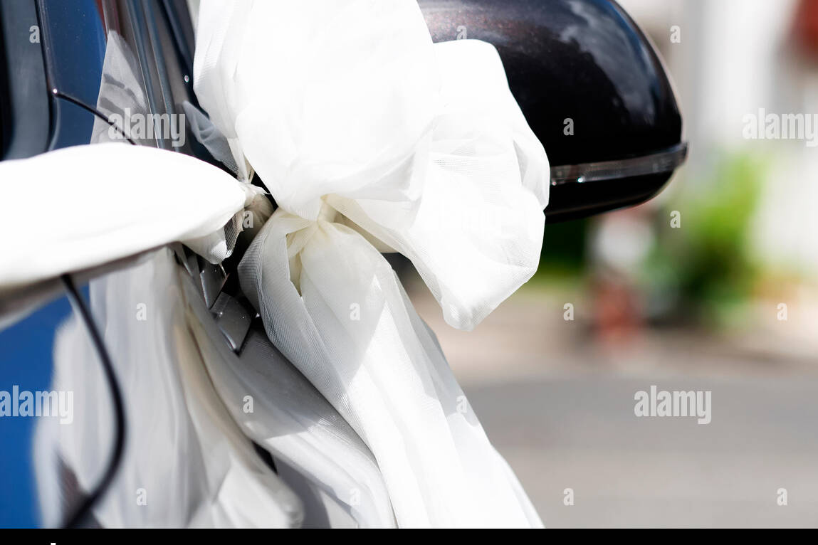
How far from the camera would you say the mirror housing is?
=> about 90.8 centimetres
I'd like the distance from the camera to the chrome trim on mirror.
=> about 93.7 centimetres
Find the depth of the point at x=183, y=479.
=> about 58.3 centimetres
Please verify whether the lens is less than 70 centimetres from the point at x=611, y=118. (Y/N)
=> N
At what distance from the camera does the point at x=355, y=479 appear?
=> about 64.0 centimetres
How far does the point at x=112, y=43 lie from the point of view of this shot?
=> about 73.0 centimetres
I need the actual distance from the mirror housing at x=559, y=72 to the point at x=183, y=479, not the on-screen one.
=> about 42.0 centimetres
